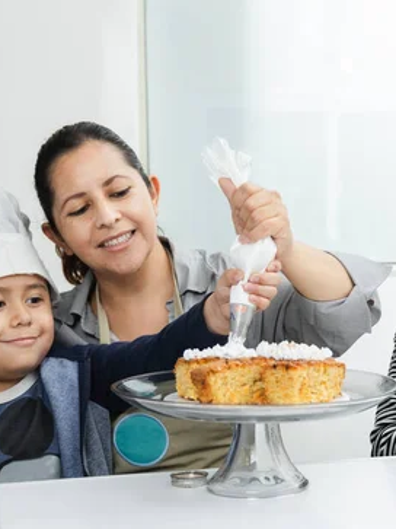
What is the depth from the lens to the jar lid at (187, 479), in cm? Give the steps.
Edge pixels: (170, 480), (208, 476)
Actual span across the line of sight ≈ 4.1 cm
Span in the image = √((208 - 170)² + (480 - 476)²) = 38 px
Focal length ≈ 930 px
Depth = focal length × actual span / span in the image = 930 × 4.1 / 38 = 100.3 cm
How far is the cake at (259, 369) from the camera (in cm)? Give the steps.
Edge pixels: (174, 373), (345, 373)
Actual span across the line of sight ≈ 18.0 cm
Span in the image = 345 - 174 = 171 px
Depth = focal length × actual span / span in the image = 930 × 18.0 / 171 = 97.9 cm
